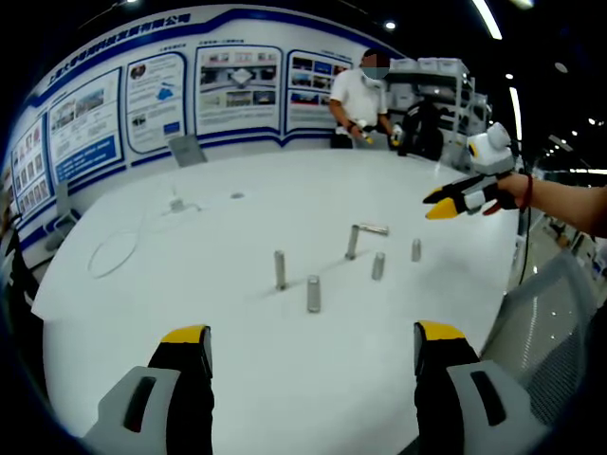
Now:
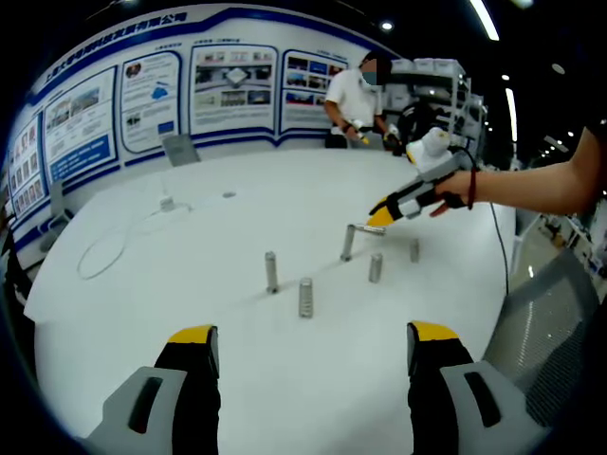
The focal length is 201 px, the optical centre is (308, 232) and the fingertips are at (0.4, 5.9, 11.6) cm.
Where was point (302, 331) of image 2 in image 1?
[308, 327]
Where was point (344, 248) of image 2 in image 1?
[349, 247]
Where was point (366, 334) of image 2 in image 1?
[370, 329]
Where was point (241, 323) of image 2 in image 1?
[248, 319]
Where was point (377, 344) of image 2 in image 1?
[380, 339]
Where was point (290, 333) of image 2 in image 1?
[297, 329]
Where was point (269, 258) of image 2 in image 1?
[278, 256]
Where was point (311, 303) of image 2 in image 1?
[318, 300]
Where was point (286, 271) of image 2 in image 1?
[294, 269]
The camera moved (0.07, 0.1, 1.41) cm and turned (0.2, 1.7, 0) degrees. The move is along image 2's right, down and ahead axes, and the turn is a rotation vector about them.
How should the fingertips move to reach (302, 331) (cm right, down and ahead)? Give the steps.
Same point in image 1: (308, 327)
Lens distortion: small
Corrected for the turn = (308, 327) rotated by (-0.2, -1.7, 0) degrees = (302, 328)
Disparity in y = 328 − 331 = -3 px, too small to triangulate
Depth by eye ≈ 19.9 cm
Right of the camera ≈ -0.7 cm
Down from the camera ≈ 10.7 cm
From the fingertips = (right, down, depth) − fingertips = (-0.7, 10.7, 19.9) − (0.4, 5.9, 11.6) = (-1.1, 4.8, 8.3) cm
Between the fingers? no
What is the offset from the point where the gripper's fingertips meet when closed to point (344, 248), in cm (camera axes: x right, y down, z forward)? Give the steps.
Same point in image 1: (349, 247)
Lens distortion: small
Corrected for the turn = (349, 247) rotated by (-0.2, -1.7, 0) degrees = (343, 248)
Disparity in x = 343 − 344 = -1 px, too small to triangulate
Depth by eye ≈ 29.5 cm
Right of the camera ≈ 5.4 cm
Down from the camera ≈ 2.5 cm
From the fingertips = (right, down, depth) − fingertips = (5.4, 2.5, 29.5) − (0.4, 5.9, 11.6) = (5.0, -3.4, 17.9) cm
Between the fingers? no
